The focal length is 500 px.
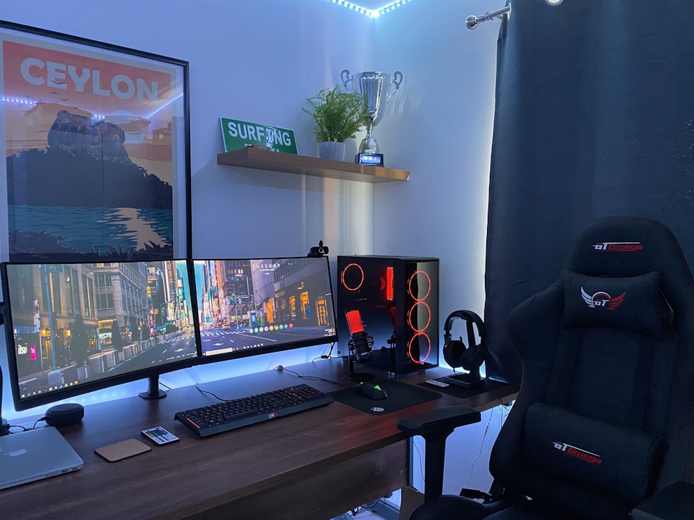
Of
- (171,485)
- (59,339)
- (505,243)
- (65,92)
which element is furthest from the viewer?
(505,243)

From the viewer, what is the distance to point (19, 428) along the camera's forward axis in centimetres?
135

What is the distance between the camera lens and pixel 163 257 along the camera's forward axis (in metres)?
1.78

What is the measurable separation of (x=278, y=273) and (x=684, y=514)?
1.35 m

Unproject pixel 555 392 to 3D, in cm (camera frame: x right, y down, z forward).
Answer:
(58, 37, 138)

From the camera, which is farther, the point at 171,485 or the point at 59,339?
the point at 59,339

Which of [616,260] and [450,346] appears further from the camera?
[450,346]

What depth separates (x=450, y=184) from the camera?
2.14 m

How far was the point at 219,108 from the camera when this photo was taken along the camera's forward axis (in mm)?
1927

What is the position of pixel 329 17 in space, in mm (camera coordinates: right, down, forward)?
(-81, -1107, 2280)

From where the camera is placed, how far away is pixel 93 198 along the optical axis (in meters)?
1.62

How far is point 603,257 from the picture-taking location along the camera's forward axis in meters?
1.29

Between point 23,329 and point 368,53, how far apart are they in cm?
195

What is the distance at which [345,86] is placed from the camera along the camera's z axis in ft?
7.67

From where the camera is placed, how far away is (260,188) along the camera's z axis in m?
2.06

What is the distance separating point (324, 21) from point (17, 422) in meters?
1.94

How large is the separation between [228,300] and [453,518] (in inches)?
37.9

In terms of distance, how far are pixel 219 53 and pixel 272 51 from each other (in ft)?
0.84

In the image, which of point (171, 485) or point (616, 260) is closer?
point (171, 485)

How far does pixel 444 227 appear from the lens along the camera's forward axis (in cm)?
217

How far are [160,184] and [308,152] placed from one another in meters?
0.69

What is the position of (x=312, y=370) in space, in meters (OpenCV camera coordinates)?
(-0.14, 0.44, 2.00)

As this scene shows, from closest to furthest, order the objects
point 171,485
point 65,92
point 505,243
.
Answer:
point 171,485
point 65,92
point 505,243
